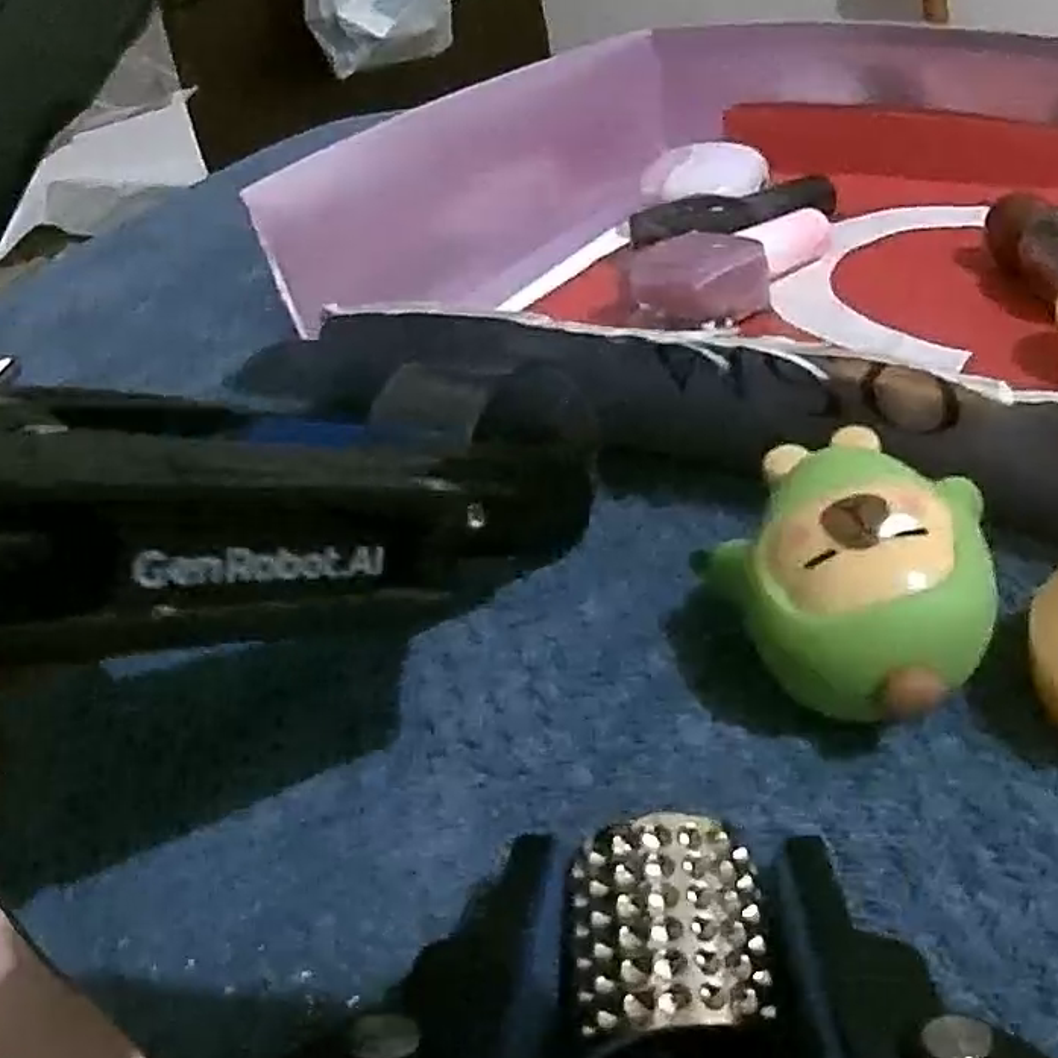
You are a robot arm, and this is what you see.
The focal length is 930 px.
[INFO] 3D distance between the studded silver cylinder at <665, 914> and the green plush toy at <869, 592>: 5.5 centimetres.
[INFO] the green plush toy at <869, 592> span across: 3.9 centimetres.
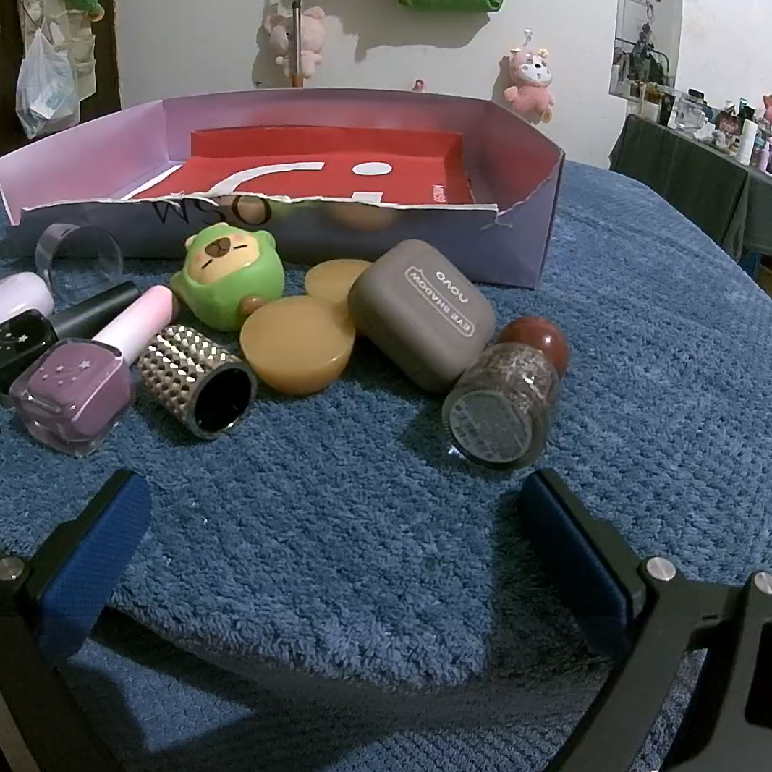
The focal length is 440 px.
[INFO] 3D distance between the blue textured cushion at <319, 550> and the green bear toy at <231, 273>: 10.0 centimetres.
[INFO] the green bear toy at <231, 273> span across: 4.3 centimetres.
